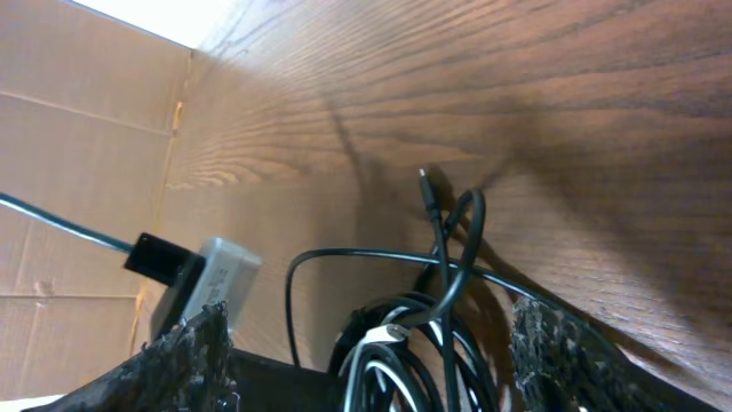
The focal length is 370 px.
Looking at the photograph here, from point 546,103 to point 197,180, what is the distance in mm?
581

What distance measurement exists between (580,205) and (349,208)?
15.1 cm

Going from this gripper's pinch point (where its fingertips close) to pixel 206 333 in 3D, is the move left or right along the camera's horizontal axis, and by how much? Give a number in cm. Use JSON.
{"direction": "left", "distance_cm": 3.3}

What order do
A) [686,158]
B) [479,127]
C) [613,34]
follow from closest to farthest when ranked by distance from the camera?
[686,158], [613,34], [479,127]

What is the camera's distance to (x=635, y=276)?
123 mm

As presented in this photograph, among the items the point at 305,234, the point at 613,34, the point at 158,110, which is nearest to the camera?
the point at 613,34

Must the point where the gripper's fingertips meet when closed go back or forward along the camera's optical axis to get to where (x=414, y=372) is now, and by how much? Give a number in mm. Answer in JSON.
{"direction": "forward", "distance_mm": 80}

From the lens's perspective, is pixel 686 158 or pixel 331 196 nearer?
pixel 686 158

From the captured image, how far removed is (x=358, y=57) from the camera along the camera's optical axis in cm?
28.8

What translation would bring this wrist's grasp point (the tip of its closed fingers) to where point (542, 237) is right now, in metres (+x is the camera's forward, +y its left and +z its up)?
(0.055, -0.073, 0.021)

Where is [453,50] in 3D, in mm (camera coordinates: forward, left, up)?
(208, -51, 86)

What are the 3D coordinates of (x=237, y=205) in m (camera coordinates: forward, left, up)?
(0.444, 0.150, -0.001)

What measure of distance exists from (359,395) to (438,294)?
61 mm

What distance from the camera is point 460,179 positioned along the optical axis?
189 millimetres

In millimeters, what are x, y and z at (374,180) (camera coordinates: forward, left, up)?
(244, -8, 16)

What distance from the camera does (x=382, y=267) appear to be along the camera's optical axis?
0.732 feet

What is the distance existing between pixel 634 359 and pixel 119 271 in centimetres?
94.2

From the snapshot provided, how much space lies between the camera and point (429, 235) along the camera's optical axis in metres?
0.20

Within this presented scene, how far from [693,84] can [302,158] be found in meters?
0.27

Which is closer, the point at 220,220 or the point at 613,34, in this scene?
the point at 613,34

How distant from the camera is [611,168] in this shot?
135 millimetres

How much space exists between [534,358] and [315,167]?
0.821 ft

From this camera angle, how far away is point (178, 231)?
65.8cm

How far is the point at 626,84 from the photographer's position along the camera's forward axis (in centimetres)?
13.6

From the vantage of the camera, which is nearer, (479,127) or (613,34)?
(613,34)

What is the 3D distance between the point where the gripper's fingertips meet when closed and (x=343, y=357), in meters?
0.13

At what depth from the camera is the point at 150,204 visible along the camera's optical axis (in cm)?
84.7
